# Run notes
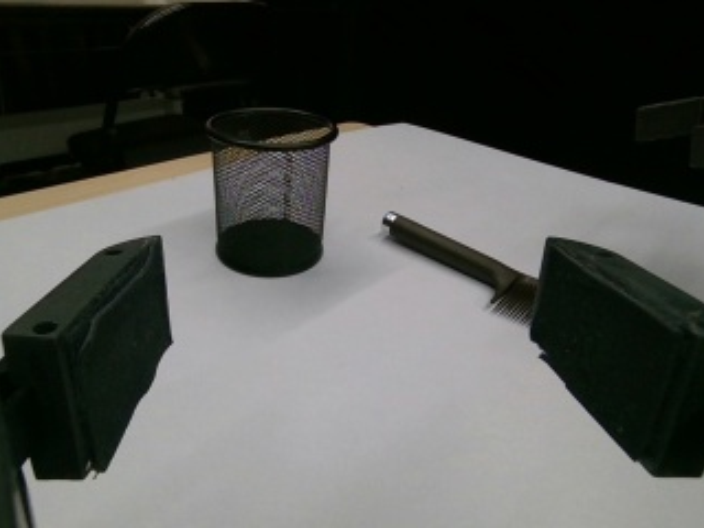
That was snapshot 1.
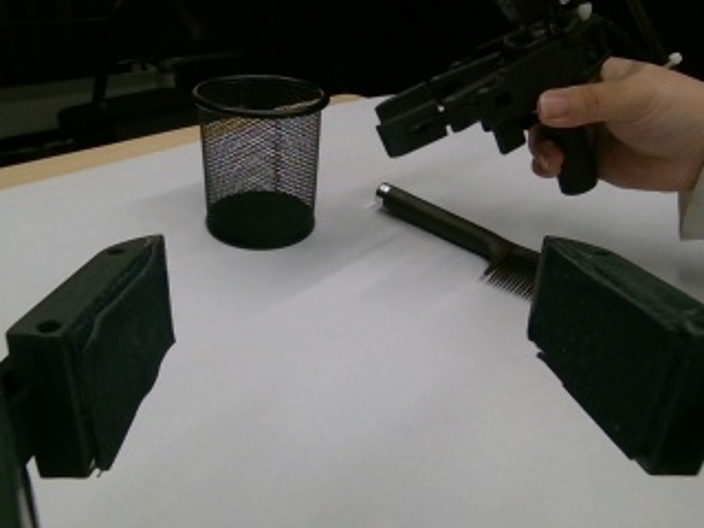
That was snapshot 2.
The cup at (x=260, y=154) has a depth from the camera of 11.8 in.
